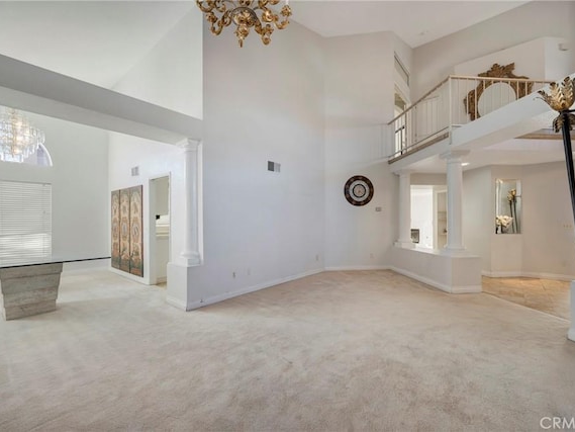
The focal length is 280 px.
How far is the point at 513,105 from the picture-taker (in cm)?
319

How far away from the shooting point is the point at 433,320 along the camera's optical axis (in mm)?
3363

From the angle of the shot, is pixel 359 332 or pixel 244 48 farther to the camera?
pixel 244 48

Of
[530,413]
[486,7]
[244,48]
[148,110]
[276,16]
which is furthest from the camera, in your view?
[486,7]

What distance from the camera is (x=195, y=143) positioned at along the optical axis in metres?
4.02

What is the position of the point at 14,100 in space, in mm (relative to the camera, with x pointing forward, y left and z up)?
(2618, 2575, 1087)

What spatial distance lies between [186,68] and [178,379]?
4.29 meters

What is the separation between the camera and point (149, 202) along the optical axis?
5.44 m

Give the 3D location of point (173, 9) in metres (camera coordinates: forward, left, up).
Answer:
(4.27, 1.76, 3.18)

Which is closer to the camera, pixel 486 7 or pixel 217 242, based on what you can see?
pixel 217 242

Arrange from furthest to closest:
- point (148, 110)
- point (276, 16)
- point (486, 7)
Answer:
point (486, 7) → point (148, 110) → point (276, 16)

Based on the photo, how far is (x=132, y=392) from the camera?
2010 mm

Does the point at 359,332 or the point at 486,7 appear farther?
the point at 486,7

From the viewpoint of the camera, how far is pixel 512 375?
85.2 inches

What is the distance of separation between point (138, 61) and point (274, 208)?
408cm

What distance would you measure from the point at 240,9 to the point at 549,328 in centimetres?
471

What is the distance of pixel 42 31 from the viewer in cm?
424

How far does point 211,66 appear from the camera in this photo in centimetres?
417

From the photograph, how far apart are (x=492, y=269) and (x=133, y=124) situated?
302 inches

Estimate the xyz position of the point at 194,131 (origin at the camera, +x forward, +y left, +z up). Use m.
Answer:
(3.93, 1.32, 1.21)

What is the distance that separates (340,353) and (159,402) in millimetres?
1516

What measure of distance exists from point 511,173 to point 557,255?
2020mm

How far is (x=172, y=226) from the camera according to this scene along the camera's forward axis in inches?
181
